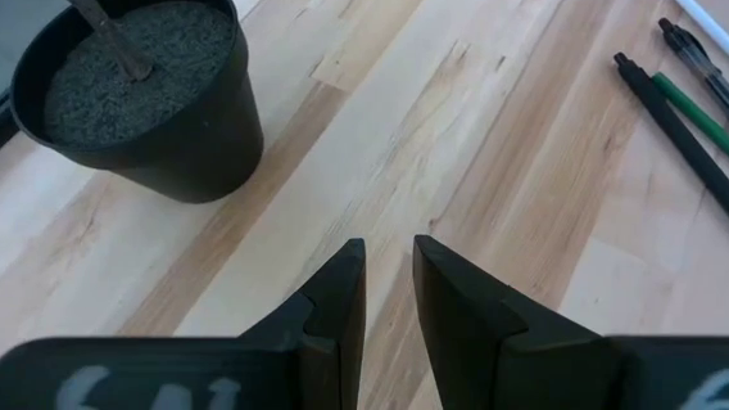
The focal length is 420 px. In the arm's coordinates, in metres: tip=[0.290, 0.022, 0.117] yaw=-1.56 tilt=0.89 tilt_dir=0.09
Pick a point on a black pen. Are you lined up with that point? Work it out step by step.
Black pen: at (679, 37)
Going straight down, the gripper lands at: (392, 342)
Offset right in the picture: about 0.204 m
Offset up in the picture: about 0.187 m
Picture right, in the arm's axes = (cos(yaw), sin(yaw)) = (cos(-1.56), sin(-1.56)) = (0.011, -1.000)
Picture up, in the arm's axes = (-sin(yaw), cos(yaw)) = (1.000, 0.011)
Move = offset right * picture right + offset up * picture up = 0.204 * (0.011, -1.000) + 0.187 * (1.000, 0.011) = (0.189, -0.202) m
Goal = tip + move = (0.290, 0.022) + (0.189, -0.202) = (0.479, -0.180) m
Length of the move = sqrt(0.189^2 + (-0.202)^2) = 0.277 m
Lined up (within 0.02 m)? 0.277 >= 0.02, so no
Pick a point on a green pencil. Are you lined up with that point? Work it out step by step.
Green pencil: at (710, 127)
Going straight down, the gripper lands at: (392, 342)
Offset right in the picture: about 0.197 m
Offset up in the picture: about 0.115 m
Picture right, in the arm's axes = (cos(yaw), sin(yaw)) = (cos(-1.56), sin(-1.56)) = (0.011, -1.000)
Picture up, in the arm's axes = (-sin(yaw), cos(yaw)) = (1.000, 0.011)
Move = offset right * picture right + offset up * picture up = 0.197 * (0.011, -1.000) + 0.115 * (1.000, 0.011) = (0.117, -0.196) m
Goal = tip + move = (0.290, 0.022) + (0.117, -0.196) = (0.407, -0.174) m
Length of the move = sqrt(0.117^2 + (-0.196)^2) = 0.228 m
Lined up (within 0.02 m)? 0.228 >= 0.02, so no
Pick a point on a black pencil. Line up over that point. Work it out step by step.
Black pencil: at (719, 184)
Going straight down, the gripper lands at: (392, 342)
Offset right in the picture: about 0.187 m
Offset up in the picture: about 0.077 m
Picture right, in the arm's axes = (cos(yaw), sin(yaw)) = (cos(-1.56), sin(-1.56)) = (0.011, -1.000)
Picture up, in the arm's axes = (-sin(yaw), cos(yaw)) = (1.000, 0.011)
Move = offset right * picture right + offset up * picture up = 0.187 * (0.011, -1.000) + 0.077 * (1.000, 0.011) = (0.079, -0.186) m
Goal = tip + move = (0.290, 0.022) + (0.079, -0.186) = (0.369, -0.164) m
Length of the move = sqrt(0.079^2 + (-0.186)^2) = 0.202 m
Lined up before the move (within 0.02 m)? 0.202 >= 0.02, so no
